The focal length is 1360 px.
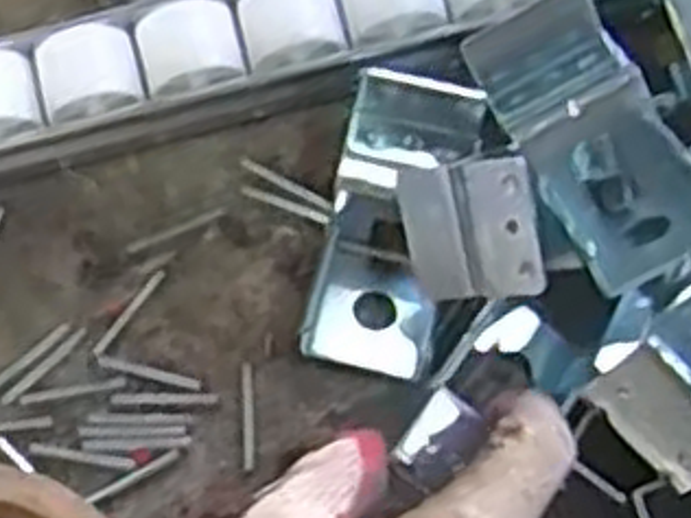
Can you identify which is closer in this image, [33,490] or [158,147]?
[33,490]

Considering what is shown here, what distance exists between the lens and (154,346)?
485 mm

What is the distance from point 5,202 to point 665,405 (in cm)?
24.5

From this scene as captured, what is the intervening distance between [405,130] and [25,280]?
5.78 inches

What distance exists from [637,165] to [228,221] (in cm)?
14.5

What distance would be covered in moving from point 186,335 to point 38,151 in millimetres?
83

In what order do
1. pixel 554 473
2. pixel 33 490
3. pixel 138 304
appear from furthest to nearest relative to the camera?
pixel 138 304, pixel 33 490, pixel 554 473

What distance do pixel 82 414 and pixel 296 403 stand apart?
76mm

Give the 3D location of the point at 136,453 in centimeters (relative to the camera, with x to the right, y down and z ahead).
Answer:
(-7.3, 6.8, 47.3)

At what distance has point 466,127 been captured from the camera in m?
0.466

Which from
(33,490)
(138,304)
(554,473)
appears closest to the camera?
(554,473)

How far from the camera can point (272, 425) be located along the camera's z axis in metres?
0.475

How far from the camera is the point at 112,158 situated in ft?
1.635

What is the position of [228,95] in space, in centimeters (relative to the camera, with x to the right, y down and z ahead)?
(-4.0, -5.6, 47.1)

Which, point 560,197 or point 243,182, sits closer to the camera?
point 560,197

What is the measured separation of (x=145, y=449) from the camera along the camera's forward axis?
0.473m

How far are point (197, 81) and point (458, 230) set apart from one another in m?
0.102

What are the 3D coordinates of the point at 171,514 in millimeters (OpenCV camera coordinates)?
(-60, 89, 469)

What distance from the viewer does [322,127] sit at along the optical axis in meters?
0.503

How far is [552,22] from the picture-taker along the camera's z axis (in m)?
0.451

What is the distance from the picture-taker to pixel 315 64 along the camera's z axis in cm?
46.9

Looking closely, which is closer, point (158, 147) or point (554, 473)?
point (554, 473)

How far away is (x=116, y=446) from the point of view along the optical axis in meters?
0.473
